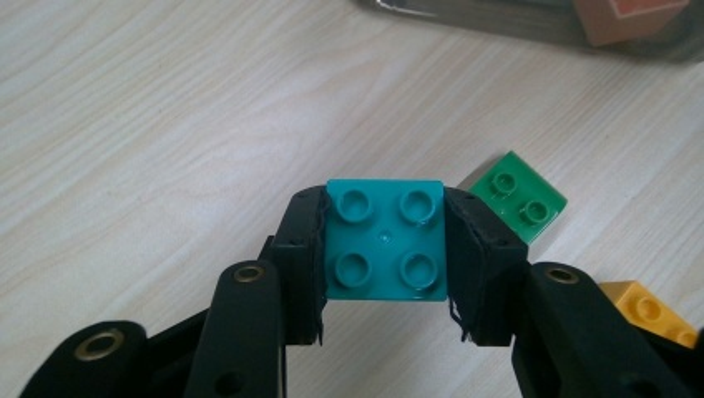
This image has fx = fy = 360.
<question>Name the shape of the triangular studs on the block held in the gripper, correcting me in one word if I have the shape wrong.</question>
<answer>Round</answer>
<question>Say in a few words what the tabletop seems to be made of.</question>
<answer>Light wood or wood-effect laminate</answer>
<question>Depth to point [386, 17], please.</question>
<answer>195 millimeters</answer>
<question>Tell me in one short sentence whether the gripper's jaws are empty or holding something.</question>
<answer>The gripper's jaws are holding a block.</answer>
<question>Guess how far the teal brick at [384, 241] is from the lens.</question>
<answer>101 millimeters</answer>
